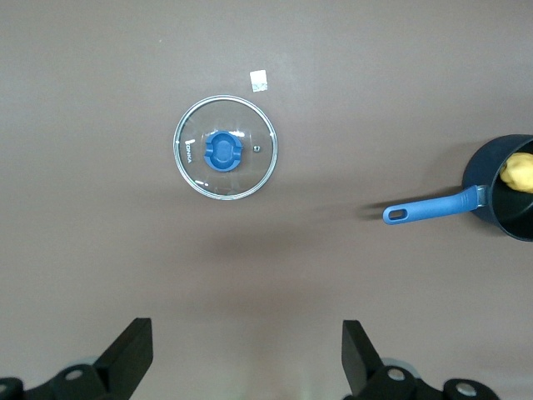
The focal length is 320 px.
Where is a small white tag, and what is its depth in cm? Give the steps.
Location: (259, 80)
Opposite edges: (257, 71), (260, 91)
Size in pixels = sqrt((260 - 257)**2 + (91 - 71)**2) = 20 px
Physical size ~ 3.0 cm
Distance = focal length * physical size / size in pixels = 320 * 3.0 / 20 = 48.0 cm
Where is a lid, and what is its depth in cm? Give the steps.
Location: (225, 147)
Opposite edges: (225, 95), (225, 199)
Size in pixels = 199 - 95 = 104 px
Physical size ~ 17.0 cm
Distance = focal length * physical size / size in pixels = 320 * 17.0 / 104 = 52.3 cm
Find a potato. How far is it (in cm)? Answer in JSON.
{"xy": [518, 172], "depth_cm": 51.3}
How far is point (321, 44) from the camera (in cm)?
50.0
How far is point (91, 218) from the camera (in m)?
0.56
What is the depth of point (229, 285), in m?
0.60
